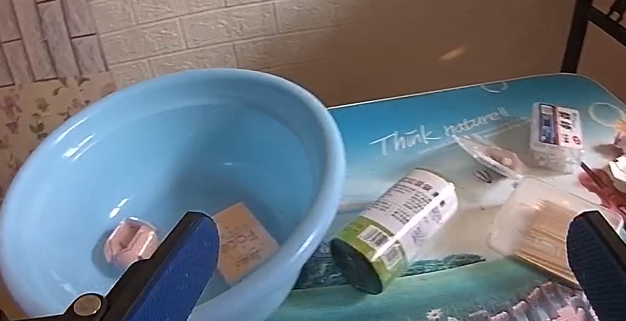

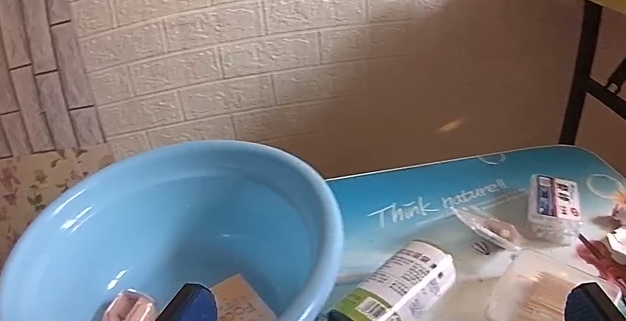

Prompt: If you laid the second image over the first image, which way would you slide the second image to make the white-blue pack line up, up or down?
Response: up

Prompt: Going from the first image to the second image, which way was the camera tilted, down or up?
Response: up

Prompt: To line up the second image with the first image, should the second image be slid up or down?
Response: up

